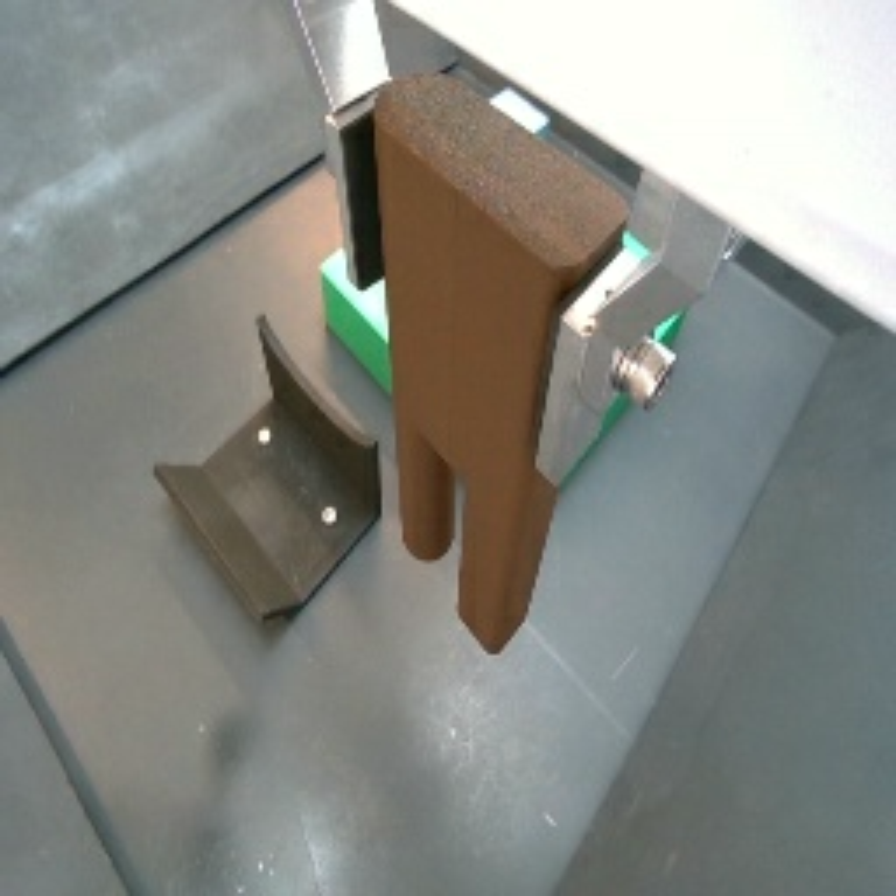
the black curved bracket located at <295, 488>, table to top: 5.7 cm
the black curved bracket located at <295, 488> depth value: 41.1 cm
